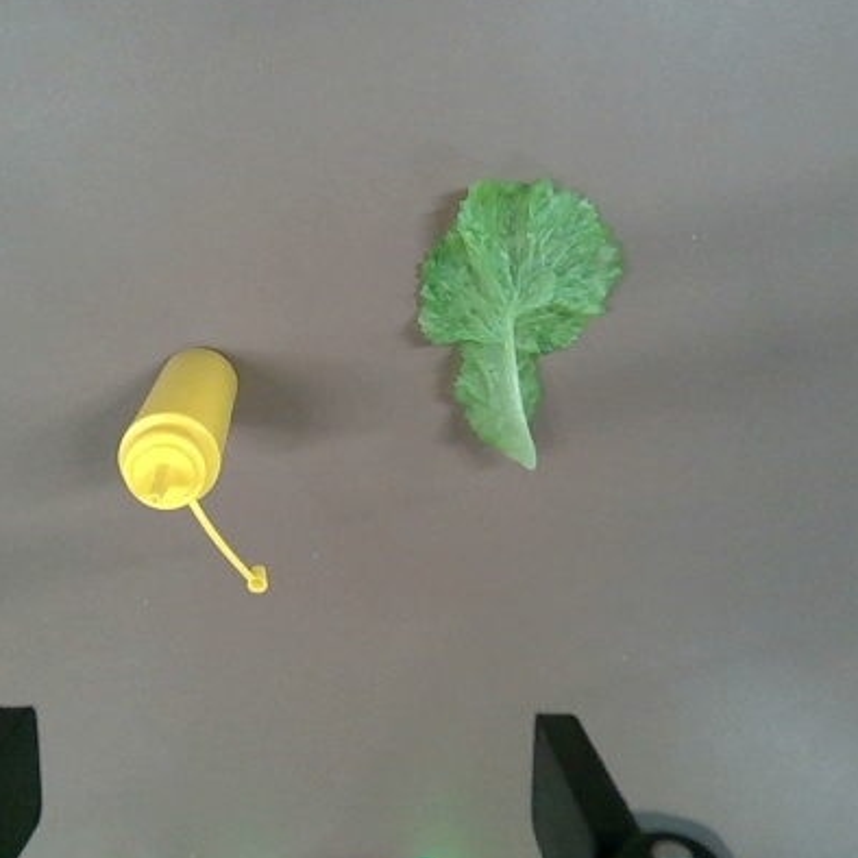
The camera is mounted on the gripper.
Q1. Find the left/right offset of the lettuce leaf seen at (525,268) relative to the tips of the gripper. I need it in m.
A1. Compared with the fingertips, the lettuce leaf seen at (525,268) sits off to the side by 0.118 m to the right.

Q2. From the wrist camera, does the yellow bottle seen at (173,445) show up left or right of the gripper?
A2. To bring the tool in line with the yellow bottle seen at (173,445), nudge it left.

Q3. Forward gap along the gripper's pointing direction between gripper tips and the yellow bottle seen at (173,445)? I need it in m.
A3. The approach depth from the fingertips to the yellow bottle seen at (173,445) is about 0.226 m.

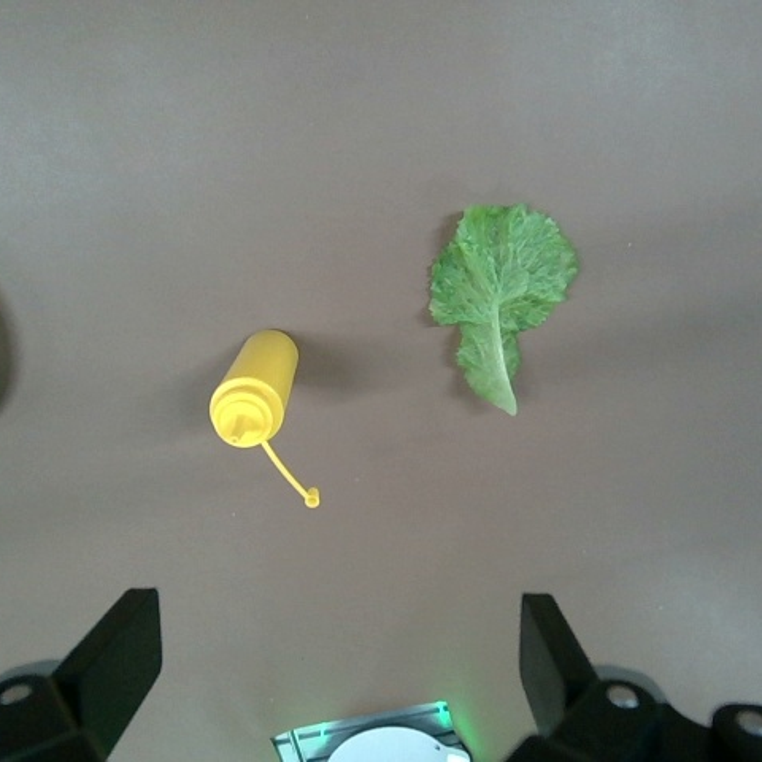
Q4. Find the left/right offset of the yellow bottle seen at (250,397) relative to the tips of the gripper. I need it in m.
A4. Compared with the fingertips, the yellow bottle seen at (250,397) sits off to the side by 0.073 m to the left.

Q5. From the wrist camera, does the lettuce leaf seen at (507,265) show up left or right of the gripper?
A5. To bring the tool in line with the lettuce leaf seen at (507,265), nudge it right.

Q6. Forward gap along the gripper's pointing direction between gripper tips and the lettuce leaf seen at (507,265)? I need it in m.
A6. The approach depth from the fingertips to the lettuce leaf seen at (507,265) is about 0.346 m.

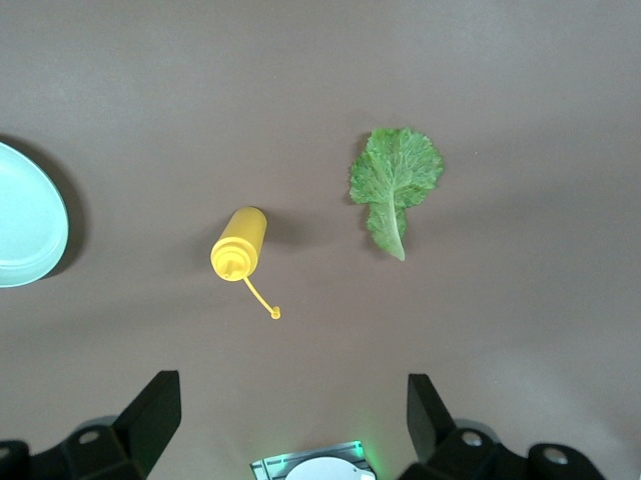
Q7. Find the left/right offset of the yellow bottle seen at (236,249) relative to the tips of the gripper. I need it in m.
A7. Compared with the fingertips, the yellow bottle seen at (236,249) sits off to the side by 0.072 m to the left.

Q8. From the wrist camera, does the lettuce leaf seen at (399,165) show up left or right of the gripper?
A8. To bring the tool in line with the lettuce leaf seen at (399,165), nudge it right.

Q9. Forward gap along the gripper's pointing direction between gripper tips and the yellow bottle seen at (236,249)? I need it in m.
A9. The approach depth from the fingertips to the yellow bottle seen at (236,249) is about 0.227 m.

